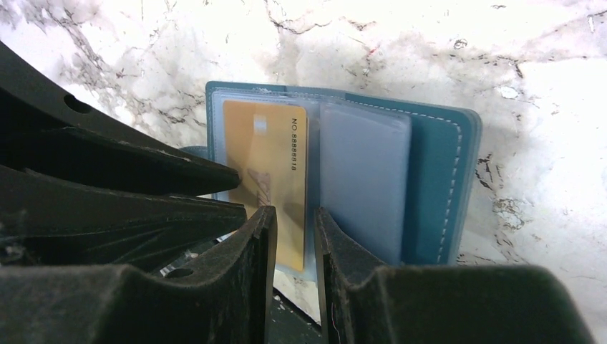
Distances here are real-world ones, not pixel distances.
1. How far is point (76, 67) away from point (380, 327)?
0.351 metres
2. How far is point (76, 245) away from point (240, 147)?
0.083 metres
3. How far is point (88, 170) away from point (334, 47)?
0.118 metres
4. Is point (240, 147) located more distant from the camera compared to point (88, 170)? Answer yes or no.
yes
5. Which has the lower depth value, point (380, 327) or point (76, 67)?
point (380, 327)
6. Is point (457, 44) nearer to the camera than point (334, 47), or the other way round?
point (457, 44)
